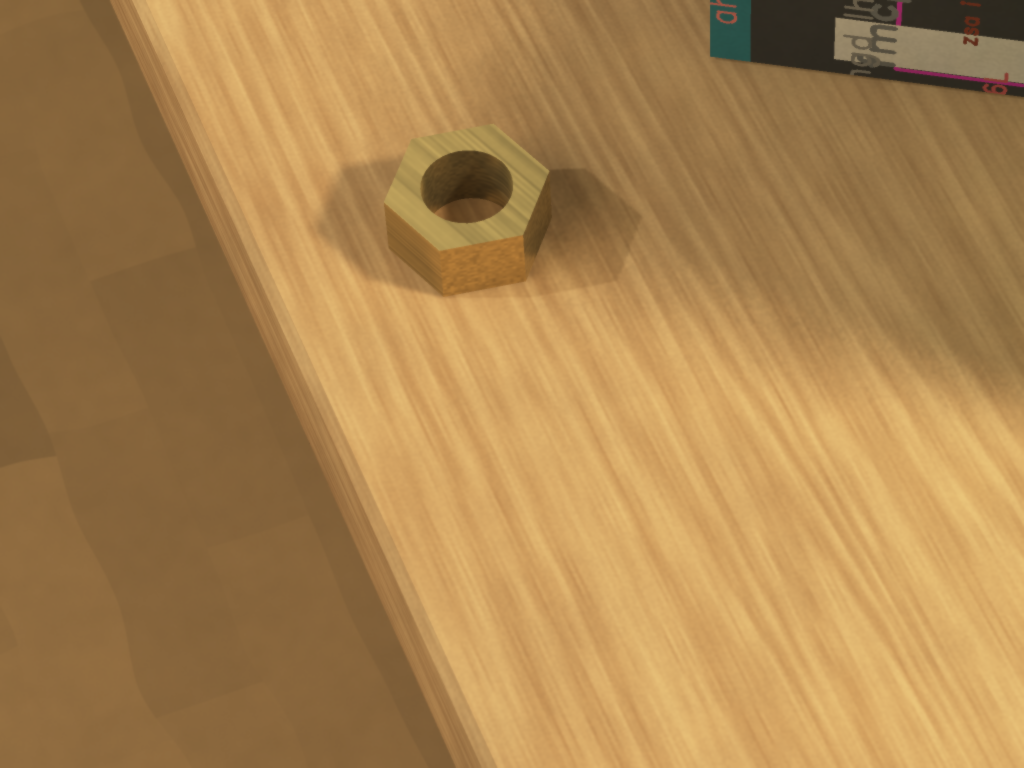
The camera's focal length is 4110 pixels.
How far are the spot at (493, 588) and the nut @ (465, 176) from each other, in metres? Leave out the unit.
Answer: 0.083
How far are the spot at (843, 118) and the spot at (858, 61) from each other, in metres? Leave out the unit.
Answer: 0.011
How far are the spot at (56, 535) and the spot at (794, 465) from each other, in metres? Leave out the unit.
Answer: 0.891
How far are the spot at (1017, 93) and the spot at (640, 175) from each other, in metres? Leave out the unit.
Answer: 0.070
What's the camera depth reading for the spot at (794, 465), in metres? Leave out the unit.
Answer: 0.699
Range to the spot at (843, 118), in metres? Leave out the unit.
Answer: 0.743
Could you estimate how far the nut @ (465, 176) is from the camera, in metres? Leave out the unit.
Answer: 0.730
